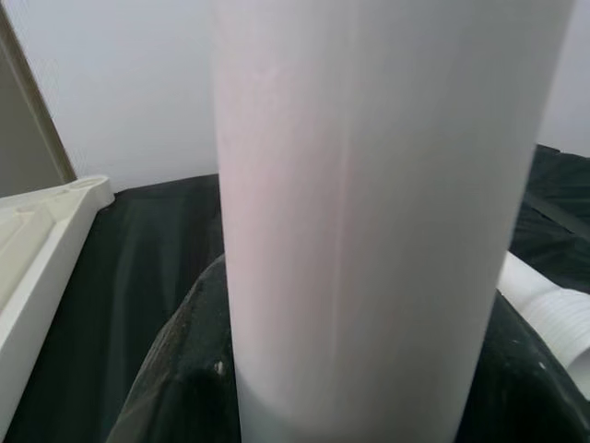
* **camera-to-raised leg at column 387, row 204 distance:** 50 millimetres.
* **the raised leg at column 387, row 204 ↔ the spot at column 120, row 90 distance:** 607 millimetres.
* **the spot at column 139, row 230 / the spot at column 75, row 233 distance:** 64 millimetres.
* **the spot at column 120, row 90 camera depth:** 558 millimetres.
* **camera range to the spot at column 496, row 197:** 53 millimetres.
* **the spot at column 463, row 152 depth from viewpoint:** 48 millimetres.
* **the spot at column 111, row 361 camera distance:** 224 millimetres.
